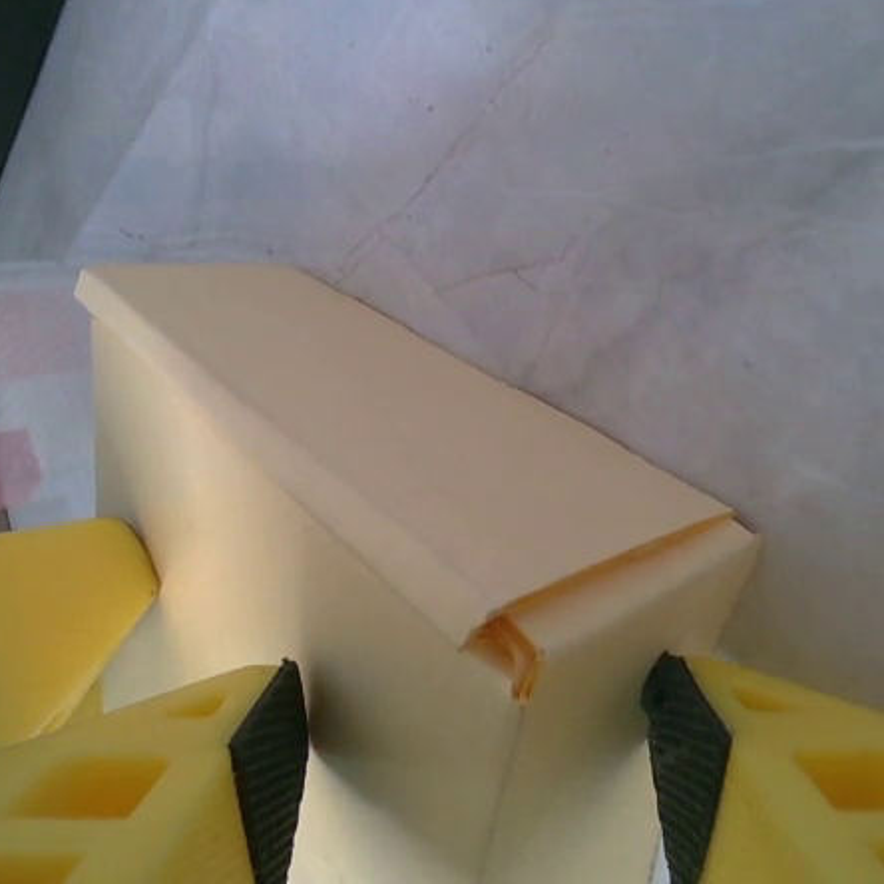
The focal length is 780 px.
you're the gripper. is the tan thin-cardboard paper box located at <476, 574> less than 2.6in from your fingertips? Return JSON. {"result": true}
